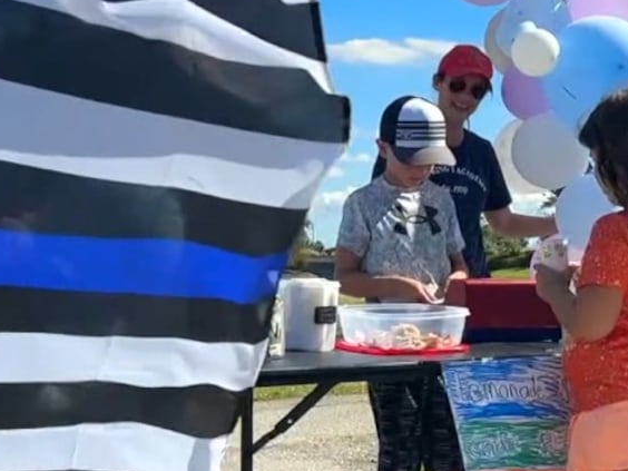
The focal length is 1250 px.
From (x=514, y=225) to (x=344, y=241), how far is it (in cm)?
89

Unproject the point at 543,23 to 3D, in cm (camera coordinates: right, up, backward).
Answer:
(86, 79, -460)

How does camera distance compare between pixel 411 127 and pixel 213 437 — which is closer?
pixel 213 437

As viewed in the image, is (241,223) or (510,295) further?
(510,295)

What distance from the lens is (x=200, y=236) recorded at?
164 cm

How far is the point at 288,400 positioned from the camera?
8.63 meters

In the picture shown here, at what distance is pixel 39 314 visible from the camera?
5.34ft

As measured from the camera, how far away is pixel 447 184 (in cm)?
424

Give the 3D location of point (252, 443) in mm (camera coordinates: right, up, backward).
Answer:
(-147, -499, -3012)

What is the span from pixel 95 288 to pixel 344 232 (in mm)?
2183

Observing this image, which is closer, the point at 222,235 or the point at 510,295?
the point at 222,235

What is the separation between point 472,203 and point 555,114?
49 centimetres

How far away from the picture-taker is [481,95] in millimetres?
4376

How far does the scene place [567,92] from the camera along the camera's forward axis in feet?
13.7

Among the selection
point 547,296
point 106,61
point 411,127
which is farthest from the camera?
point 411,127

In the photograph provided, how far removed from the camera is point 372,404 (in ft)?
12.8

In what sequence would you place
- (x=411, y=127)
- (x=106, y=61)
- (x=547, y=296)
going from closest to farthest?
(x=106, y=61) < (x=547, y=296) < (x=411, y=127)

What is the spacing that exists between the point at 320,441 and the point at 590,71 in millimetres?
3545

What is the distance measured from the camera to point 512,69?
4.82 metres

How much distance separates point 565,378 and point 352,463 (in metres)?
3.40

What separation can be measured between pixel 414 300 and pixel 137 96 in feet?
6.83

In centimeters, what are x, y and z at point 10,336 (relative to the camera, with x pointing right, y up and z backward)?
(-38, -13, -162)

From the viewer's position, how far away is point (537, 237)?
4.37 meters
